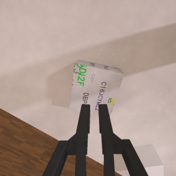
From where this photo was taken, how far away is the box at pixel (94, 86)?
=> 0.212 meters
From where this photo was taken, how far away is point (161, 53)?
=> 0.217 meters
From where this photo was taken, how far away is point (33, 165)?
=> 1.581 meters
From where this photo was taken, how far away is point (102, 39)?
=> 0.218 meters
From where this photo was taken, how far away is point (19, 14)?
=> 0.216 meters
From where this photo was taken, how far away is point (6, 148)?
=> 1.474 meters
